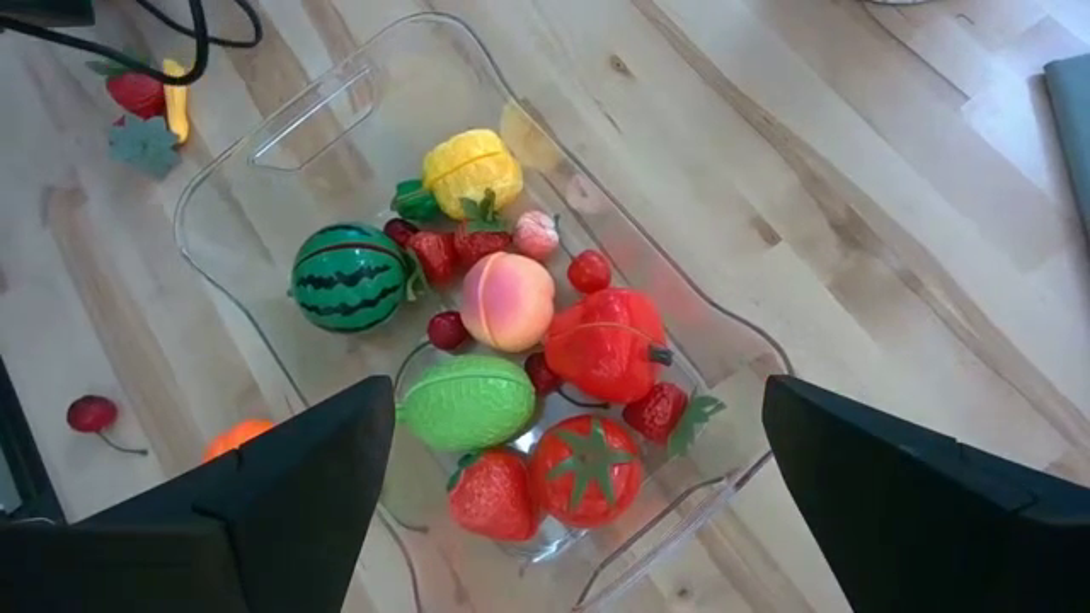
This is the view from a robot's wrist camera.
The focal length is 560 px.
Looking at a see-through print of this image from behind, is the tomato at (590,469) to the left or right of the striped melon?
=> Left.
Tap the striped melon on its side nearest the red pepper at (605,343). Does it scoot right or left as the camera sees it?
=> Left.
